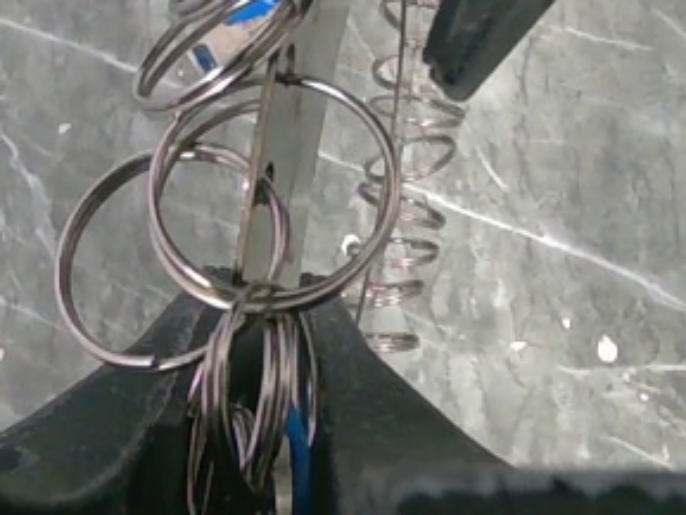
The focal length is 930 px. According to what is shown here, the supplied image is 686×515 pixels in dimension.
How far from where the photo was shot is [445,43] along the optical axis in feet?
0.295

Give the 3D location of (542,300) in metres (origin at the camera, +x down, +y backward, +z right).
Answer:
(0.014, -0.320, 0.067)

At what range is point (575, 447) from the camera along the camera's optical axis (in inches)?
12.18

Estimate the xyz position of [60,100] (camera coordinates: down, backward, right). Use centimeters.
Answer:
(-6.5, -37.7, -11.7)

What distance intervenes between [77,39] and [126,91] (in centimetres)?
3.5

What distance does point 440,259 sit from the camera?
12.99 inches

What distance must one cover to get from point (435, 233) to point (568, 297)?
0.050 meters

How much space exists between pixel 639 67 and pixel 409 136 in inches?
3.30

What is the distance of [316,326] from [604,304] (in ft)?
0.708

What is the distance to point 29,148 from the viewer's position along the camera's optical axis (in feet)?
1.232

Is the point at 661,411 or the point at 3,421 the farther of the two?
the point at 3,421

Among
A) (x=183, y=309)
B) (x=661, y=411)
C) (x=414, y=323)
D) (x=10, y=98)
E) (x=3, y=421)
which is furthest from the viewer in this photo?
(x=10, y=98)

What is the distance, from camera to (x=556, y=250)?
0.322 meters

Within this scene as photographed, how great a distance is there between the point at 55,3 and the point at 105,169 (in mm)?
81

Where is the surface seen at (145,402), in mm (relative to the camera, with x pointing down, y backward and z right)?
(14, -92, -19)

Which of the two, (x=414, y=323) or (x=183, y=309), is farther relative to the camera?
(x=414, y=323)

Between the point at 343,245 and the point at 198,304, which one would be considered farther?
the point at 343,245

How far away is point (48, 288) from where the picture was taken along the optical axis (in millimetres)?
362

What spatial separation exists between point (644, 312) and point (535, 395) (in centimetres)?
4.5

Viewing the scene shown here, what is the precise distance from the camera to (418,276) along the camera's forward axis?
1.083 feet

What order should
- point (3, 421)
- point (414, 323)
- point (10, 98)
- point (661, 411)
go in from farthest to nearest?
point (10, 98) → point (3, 421) → point (414, 323) → point (661, 411)

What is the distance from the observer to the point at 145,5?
0.376 meters

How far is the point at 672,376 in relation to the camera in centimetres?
30.7
